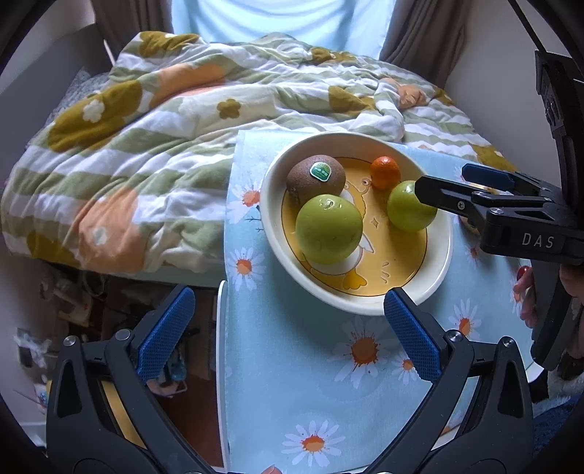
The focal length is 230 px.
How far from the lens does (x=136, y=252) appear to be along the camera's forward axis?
39.4cm

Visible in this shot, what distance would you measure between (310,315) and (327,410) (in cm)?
8.9

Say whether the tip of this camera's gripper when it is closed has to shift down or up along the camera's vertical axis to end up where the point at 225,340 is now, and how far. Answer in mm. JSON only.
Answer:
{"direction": "down", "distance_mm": 59}

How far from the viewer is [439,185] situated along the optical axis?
0.113 m

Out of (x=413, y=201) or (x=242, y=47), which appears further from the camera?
(x=242, y=47)

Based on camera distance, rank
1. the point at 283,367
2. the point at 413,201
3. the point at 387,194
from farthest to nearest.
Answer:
the point at 387,194
the point at 413,201
the point at 283,367

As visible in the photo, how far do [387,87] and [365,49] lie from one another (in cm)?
78.8

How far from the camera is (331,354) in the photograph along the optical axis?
16.2cm

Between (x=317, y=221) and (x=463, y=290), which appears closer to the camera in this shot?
(x=317, y=221)

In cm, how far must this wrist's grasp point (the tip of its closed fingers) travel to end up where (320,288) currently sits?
3.6

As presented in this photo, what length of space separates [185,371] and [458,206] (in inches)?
29.65

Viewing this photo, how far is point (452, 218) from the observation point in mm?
244

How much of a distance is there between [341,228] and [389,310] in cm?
7.2

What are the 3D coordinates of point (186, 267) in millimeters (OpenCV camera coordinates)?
(-198, 85, 392)

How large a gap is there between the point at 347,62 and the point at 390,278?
1003mm

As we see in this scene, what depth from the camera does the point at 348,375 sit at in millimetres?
153

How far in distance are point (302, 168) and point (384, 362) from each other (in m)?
0.192

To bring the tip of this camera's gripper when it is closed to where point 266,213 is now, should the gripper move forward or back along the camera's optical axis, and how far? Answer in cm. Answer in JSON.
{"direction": "forward", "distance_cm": 4.8}

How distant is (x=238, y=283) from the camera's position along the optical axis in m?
0.183

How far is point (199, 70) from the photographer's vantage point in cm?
54.0

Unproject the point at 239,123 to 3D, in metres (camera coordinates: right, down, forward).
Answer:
(-0.137, -0.267, 0.552)

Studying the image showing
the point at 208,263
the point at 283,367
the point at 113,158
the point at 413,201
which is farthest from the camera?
the point at 113,158

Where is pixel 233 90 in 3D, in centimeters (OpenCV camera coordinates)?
(-16.2, -37.9, 54.9)

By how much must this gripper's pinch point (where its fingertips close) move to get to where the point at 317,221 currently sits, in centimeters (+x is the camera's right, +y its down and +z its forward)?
(1.9, -3.6, 2.8)

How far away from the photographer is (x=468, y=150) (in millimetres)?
548

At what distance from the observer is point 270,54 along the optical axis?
0.663 m

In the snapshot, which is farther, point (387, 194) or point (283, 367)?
point (387, 194)
